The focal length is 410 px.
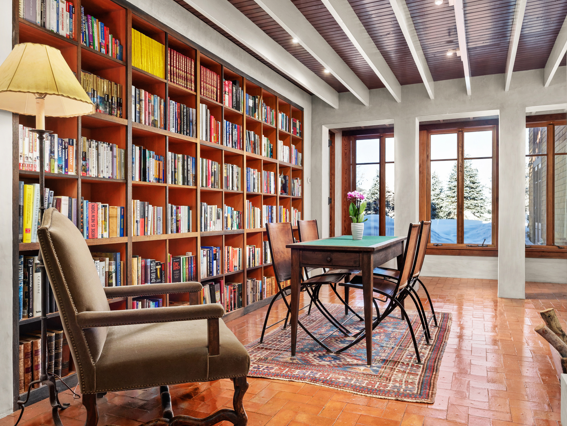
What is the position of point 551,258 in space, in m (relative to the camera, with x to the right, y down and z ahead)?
(4.52, 0.76, 6.77)

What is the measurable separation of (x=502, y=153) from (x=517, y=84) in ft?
3.30

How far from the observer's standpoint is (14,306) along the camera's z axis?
7.84ft

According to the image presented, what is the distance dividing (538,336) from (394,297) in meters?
1.65

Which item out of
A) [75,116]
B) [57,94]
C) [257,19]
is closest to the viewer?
[57,94]

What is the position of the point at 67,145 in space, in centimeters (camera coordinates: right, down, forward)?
(-143, -45, 277)

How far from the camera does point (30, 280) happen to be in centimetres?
251

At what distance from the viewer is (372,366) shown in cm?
298

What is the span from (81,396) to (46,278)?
761mm

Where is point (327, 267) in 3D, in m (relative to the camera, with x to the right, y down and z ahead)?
(0.34, 0.42, 3.17)

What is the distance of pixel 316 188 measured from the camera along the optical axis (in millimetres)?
6838

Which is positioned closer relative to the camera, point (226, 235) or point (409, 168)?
point (226, 235)

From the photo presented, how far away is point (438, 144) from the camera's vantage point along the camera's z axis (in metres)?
7.55

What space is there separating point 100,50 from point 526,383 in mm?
3773

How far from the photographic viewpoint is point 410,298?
16.3ft

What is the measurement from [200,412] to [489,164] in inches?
265

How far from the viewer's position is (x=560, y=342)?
2.43 metres

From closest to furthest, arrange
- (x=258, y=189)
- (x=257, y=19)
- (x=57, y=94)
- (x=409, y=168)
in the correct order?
(x=57, y=94), (x=257, y=19), (x=258, y=189), (x=409, y=168)

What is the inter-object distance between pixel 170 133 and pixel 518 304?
4713 millimetres

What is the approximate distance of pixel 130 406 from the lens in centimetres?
242

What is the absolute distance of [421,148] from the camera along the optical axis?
24.9ft

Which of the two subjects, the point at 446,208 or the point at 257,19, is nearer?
the point at 257,19

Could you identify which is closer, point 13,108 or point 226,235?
point 13,108
